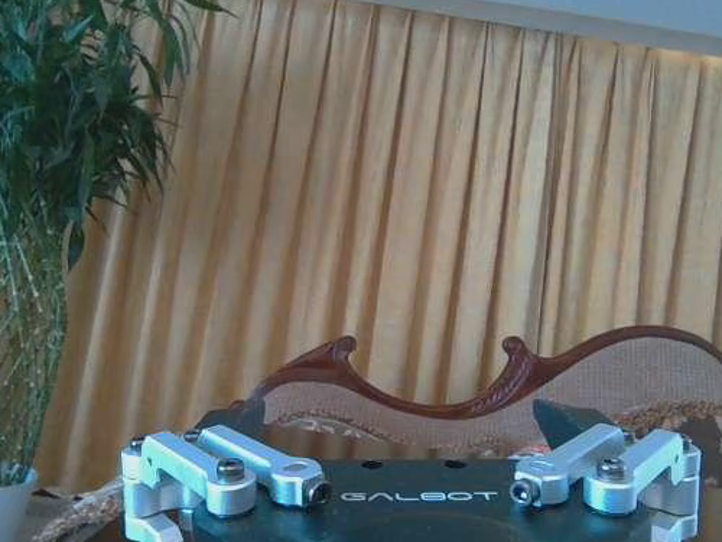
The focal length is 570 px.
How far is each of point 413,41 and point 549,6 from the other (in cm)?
59.2

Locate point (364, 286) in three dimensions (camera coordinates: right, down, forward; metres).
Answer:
(0.018, 0.068, 2.426)

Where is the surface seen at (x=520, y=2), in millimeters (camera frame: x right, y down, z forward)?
(627, -1054, 2217)

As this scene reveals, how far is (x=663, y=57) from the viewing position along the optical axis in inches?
100.91

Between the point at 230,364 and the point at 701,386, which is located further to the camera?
the point at 230,364

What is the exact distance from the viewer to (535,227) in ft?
7.889

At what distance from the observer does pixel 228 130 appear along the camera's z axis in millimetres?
2474

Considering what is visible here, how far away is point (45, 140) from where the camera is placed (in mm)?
1674

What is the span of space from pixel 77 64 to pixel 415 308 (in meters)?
1.510

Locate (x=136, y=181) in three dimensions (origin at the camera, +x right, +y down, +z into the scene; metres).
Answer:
(-0.959, -0.383, 2.450)

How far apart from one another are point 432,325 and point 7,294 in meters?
1.533

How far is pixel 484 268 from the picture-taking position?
2400 mm

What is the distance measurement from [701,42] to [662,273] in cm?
102.2

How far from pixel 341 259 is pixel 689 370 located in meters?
1.368

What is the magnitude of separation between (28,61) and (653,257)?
2456mm

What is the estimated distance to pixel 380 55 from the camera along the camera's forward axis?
2.514 metres

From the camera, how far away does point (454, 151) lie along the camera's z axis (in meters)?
2.477

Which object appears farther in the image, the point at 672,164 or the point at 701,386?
the point at 672,164

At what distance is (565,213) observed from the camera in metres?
2.471

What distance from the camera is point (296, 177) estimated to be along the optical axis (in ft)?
8.089

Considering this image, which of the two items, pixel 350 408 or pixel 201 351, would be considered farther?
pixel 201 351
